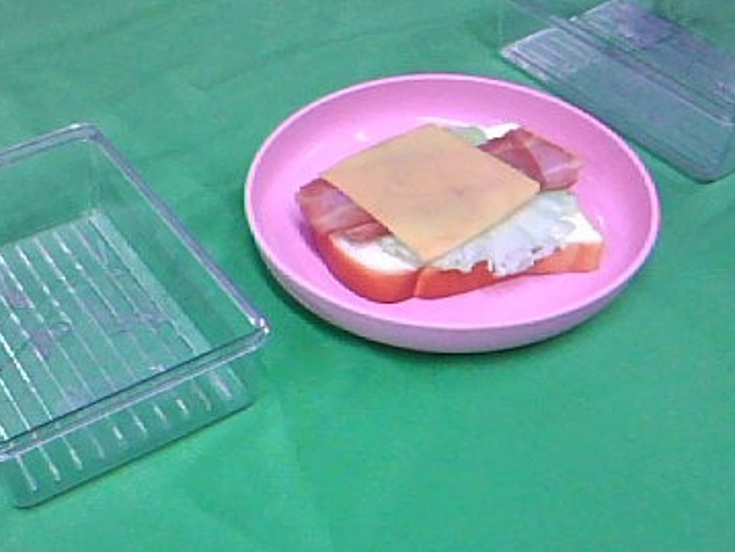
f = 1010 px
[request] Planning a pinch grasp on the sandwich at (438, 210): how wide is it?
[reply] 142mm.
